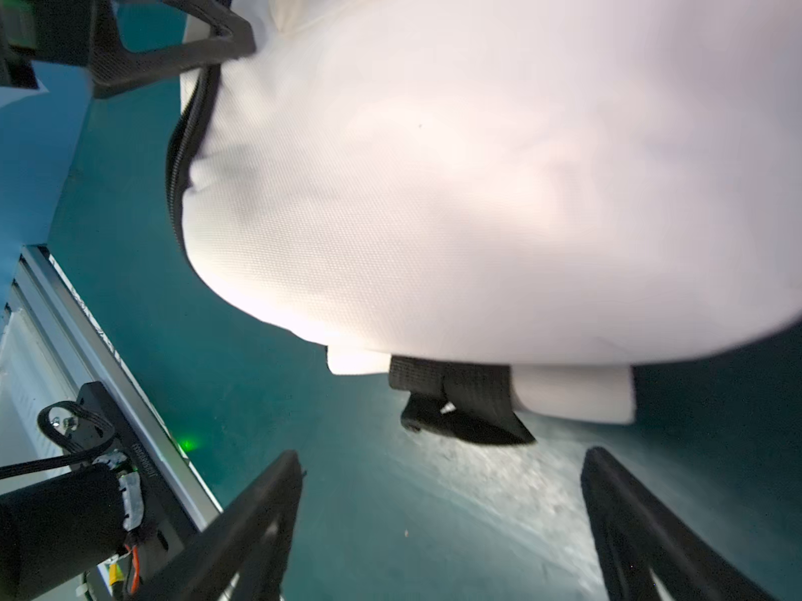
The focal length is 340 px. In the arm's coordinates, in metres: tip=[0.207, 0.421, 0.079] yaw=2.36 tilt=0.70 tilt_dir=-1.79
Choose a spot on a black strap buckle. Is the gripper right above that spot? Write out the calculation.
Black strap buckle: pixel (457, 403)
Spot straight below the gripper: (493, 424)
Gap right in the image ≈ -0.003 m
Gap up in the image ≈ 0.015 m
Image right, in the arm's axes = (cos(yaw), sin(yaw)) = (cos(2.36), sin(2.36)) = (-0.710, 0.704)
Image up, in the arm's axes = (-sin(yaw), cos(yaw)) = (-0.704, -0.710)
Move = gap right × image right + gap up × image up = -0.003 × (-0.710, 0.704) + 0.015 × (-0.704, -0.710) = (-0.008, -0.013) m
New position = tip + move = (0.207, 0.421) + (-0.008, -0.013) = (0.199, 0.408) m
Distance to move = √((-0.008)² + (-0.013)²) = 0.015 m
Lined up (within 0.02 m)? 0.015 < 0.02, so yes
